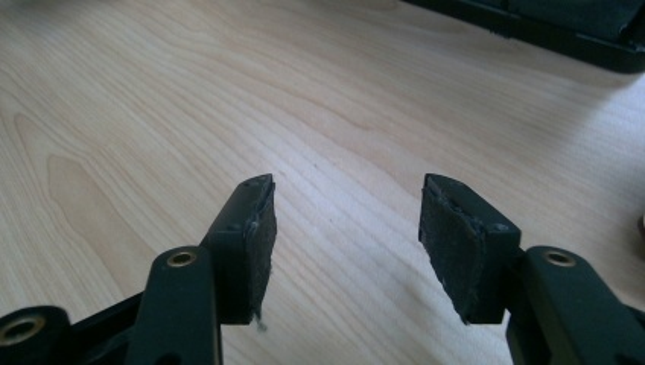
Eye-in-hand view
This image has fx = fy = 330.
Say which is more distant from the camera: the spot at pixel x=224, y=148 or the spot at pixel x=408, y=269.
The spot at pixel x=224, y=148.
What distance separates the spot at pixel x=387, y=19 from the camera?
21.8 centimetres.
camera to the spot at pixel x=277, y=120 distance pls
18.8 centimetres.
